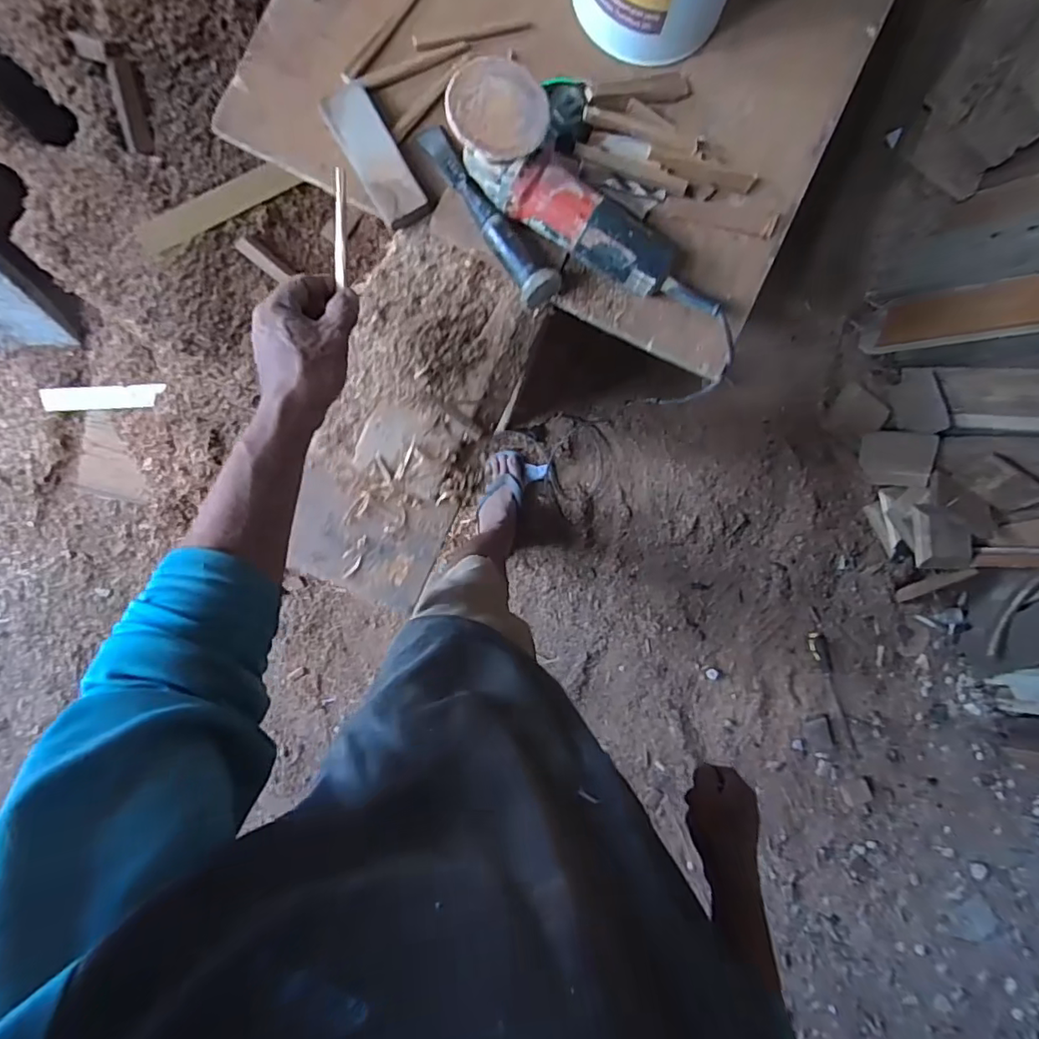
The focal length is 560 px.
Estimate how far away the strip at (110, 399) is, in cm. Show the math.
Edge pixels: (39, 397), (163, 392)
Physical size: about 25.2 cm
Size in pixels = sqrt((163 - 39)^2 + (397 - 392)^2) = 124 px
Depth = focal length * physical size / size in pixels = 560 * 25.2 / 124 = 113.8 cm
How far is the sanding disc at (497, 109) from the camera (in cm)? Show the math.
Edge pixels: (497, 55), (497, 162)
Physical size: about 10.0 cm
Size in pixels = 162 - 55 = 107 px
Depth = focal length * physical size / size in pixels = 560 * 10.0 / 107 = 52.3 cm
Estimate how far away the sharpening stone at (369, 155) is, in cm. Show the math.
Edge pixels: (337, 88), (410, 223)
Physical size: about 16.8 cm
Size in pixels = sqrt((410 - 337)^2 + (223 - 88)^2) = 153 px
Depth = focal length * physical size / size in pixels = 560 * 16.8 / 153 = 61.5 cm
